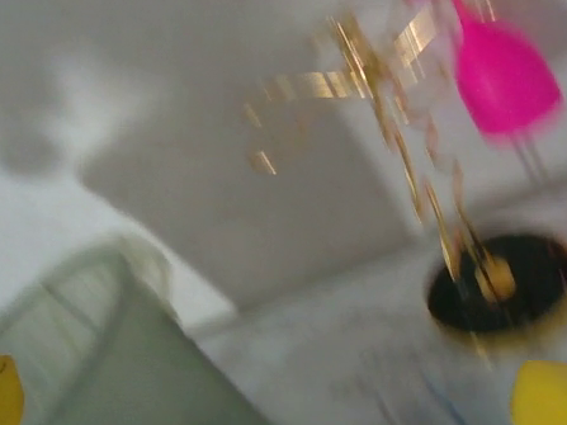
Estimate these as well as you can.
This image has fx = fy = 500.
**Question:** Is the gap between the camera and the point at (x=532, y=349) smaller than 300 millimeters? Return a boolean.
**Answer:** False

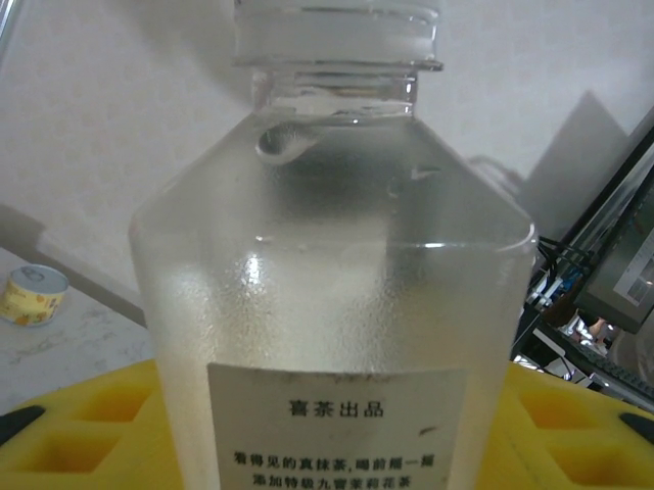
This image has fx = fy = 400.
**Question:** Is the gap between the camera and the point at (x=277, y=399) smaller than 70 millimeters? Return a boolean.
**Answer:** True

